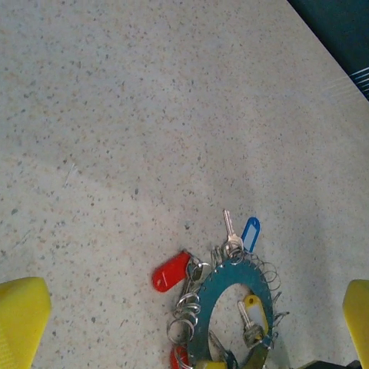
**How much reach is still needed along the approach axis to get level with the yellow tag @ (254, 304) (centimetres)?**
roughly 17.3 cm

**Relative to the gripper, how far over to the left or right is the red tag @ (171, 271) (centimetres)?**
2.2 cm left

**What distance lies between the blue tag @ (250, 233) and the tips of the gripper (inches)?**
roughly 10.7 in

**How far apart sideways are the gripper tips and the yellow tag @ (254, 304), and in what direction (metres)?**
0.067 m right

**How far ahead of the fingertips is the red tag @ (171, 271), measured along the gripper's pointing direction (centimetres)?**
roughly 13.4 cm

